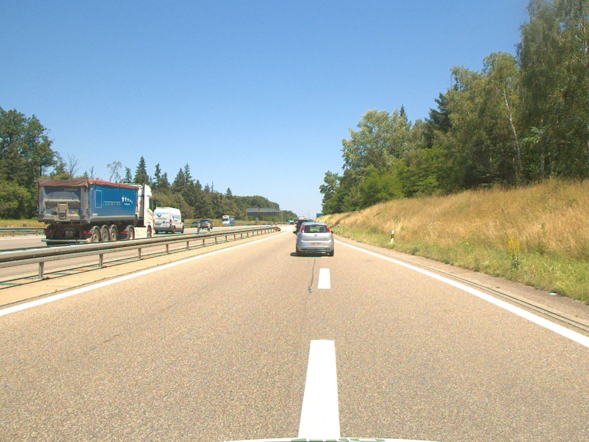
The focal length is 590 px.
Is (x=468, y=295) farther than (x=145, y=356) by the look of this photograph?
Yes

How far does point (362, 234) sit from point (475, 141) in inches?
650

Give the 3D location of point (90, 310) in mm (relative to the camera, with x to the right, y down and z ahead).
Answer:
(-3477, 1453, 10215)

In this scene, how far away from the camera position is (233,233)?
43875 millimetres

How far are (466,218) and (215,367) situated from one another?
88.0ft

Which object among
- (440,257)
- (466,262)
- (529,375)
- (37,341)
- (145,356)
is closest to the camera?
(529,375)

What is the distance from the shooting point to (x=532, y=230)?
20139mm

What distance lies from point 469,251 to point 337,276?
25.3ft

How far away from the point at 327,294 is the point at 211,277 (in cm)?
460

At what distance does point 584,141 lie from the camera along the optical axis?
38749 mm

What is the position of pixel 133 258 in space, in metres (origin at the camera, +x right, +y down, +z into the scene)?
(-6.41, 1.43, 23.82)

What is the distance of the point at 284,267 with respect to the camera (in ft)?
66.5

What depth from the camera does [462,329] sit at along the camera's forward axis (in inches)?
337

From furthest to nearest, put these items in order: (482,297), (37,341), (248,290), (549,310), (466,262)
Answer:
(466,262) > (248,290) > (482,297) > (549,310) > (37,341)

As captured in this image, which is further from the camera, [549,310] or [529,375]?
[549,310]

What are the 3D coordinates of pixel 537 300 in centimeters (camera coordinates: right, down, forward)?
(484, 152, 1177)

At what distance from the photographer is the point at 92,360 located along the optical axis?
21.8ft

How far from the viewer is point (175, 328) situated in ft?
28.1

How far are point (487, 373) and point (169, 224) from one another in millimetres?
58482

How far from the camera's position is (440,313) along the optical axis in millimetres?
10191

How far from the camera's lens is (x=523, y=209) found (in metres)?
26.6

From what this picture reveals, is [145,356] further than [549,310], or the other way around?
[549,310]

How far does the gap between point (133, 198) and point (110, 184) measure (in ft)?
18.6
